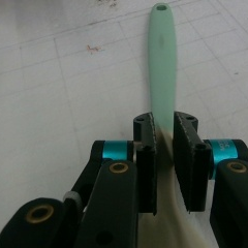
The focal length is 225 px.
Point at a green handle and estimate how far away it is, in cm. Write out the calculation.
Pixel: (162, 62)
Edges: (148, 70), (176, 70)
Size in pixels = 176 − 148 = 28 px
True size ≈ 1.7 cm
Depth = focal length × true size / size in pixels = 225 × 1.7 / 28 = 13.7 cm
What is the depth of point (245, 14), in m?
0.16
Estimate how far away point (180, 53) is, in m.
0.15
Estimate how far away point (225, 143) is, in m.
0.08
